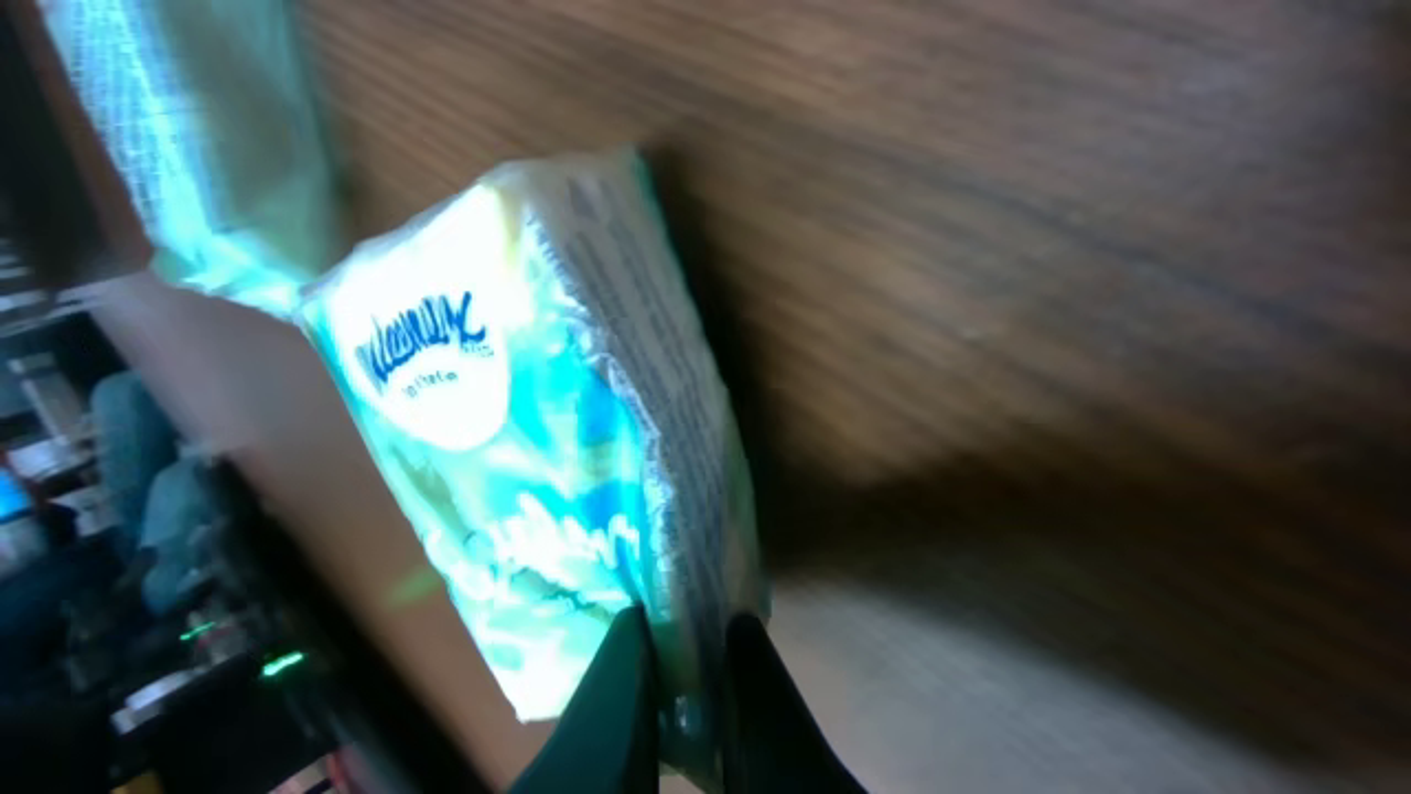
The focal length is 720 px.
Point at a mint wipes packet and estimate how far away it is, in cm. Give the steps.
Location: (501, 327)
Endpoints: (449, 201), (712, 691)
Span in pixels = √((712 − 449)² + (691 − 201)²) = 556 px
True span ≈ 6.0 cm
Distance = focal length × true span / span in pixels = 720 × 6.0 / 556 = 7.8 cm
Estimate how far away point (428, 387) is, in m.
0.086
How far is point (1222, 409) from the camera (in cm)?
5.9
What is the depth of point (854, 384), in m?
0.084
